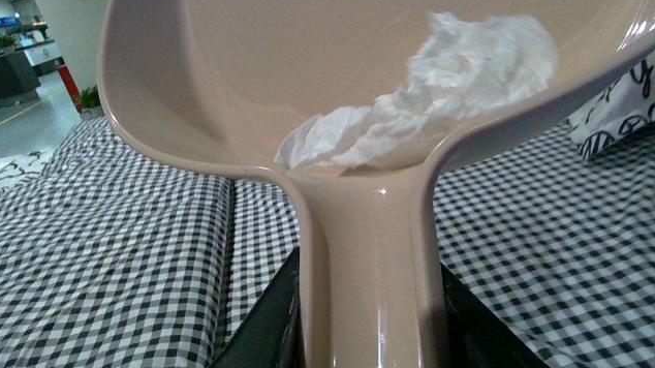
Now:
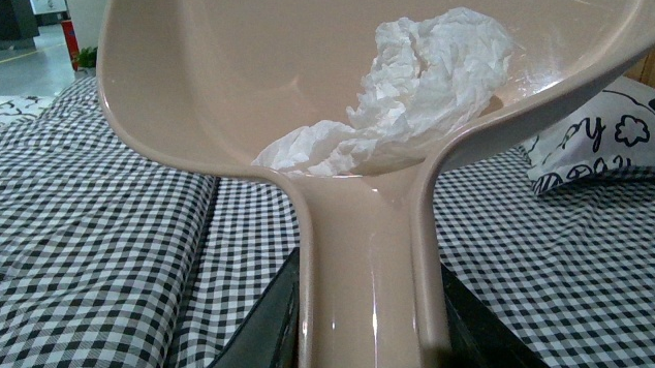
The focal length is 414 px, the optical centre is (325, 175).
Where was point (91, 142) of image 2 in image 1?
[92, 193]
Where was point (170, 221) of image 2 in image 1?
[186, 273]
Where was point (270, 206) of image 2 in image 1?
[293, 226]
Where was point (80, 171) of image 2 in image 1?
[82, 230]
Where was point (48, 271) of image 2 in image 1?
[56, 363]
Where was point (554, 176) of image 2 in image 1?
[603, 134]
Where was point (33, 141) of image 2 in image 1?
[32, 205]
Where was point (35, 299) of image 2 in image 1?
out of view
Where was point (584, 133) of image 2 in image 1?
[629, 80]
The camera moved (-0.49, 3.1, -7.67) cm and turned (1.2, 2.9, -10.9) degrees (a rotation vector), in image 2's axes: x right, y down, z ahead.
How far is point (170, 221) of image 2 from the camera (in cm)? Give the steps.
Same point in image 1: (186, 273)
Lens distortion: small
Corrected for the turn = (186, 273) rotated by (-1.2, -2.9, 10.9) degrees = (144, 253)
Disparity in y = 253 - 221 = 32 px
Pixels from centre = 253 - 175 = 78 px
Depth = (focal length * move down - pixels from centre * move ahead) / disparity = (414 * 3.1 - 78 * (-7.67)) / 32 = (1283.4 - (-598.26)) / 32 = 1881.66 / 32 = 58.8 cm
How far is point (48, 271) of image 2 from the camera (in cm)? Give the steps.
Same point in image 1: (56, 363)
Lens distortion: small
Corrected for the turn = (56, 363) rotated by (-1.2, -2.9, 10.9) degrees = (-11, 322)
Disparity in x = -11 - 48 = -59 px
Pixels from centre = -11 - 325 = -336 px
Depth = (focal length * move right - pixels from centre * move ahead) / disparity = (414 * (-0.49) - (-336) * (-7.67)) / (-59) = (-202.86 - 2577.12) / (-59) = -2779.98 / (-59) = 47.1 cm
